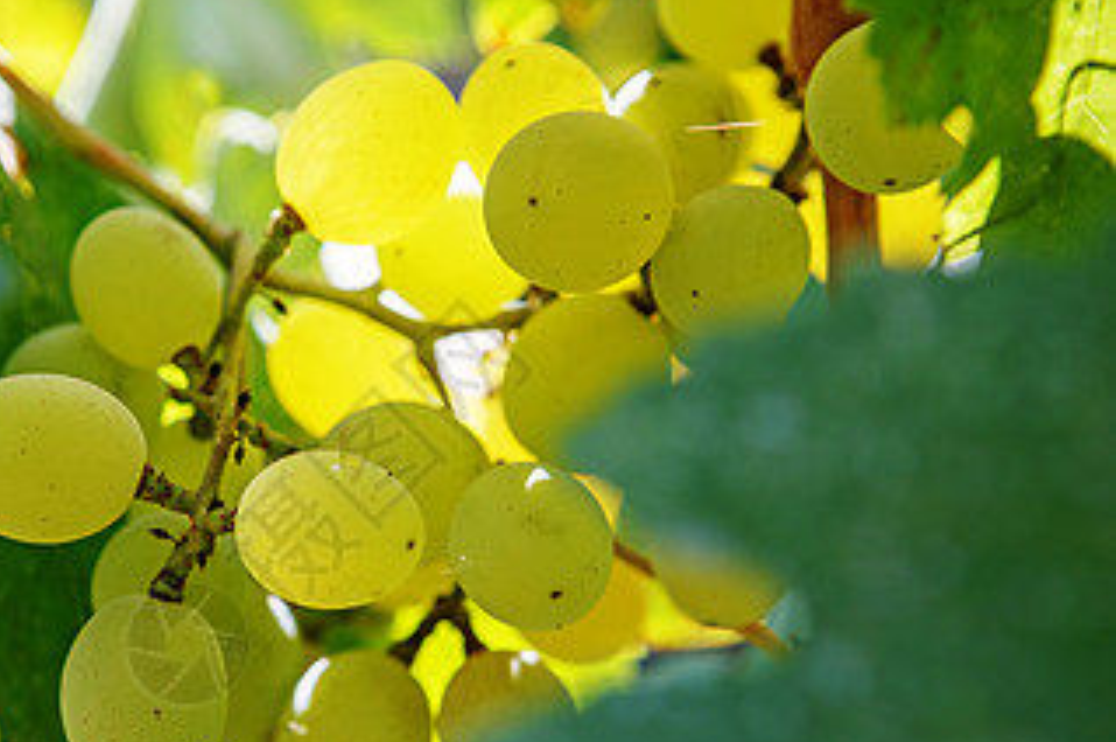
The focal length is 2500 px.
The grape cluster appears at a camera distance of 9.5in.
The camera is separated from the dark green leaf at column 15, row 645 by 10.0in.
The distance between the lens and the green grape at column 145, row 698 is 8.7in.
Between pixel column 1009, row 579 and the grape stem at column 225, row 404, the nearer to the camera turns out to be pixel column 1009, row 579.
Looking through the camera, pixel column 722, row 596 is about 9.4in away.
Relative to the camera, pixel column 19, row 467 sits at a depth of 8.6in.
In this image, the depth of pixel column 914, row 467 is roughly 6.5in.
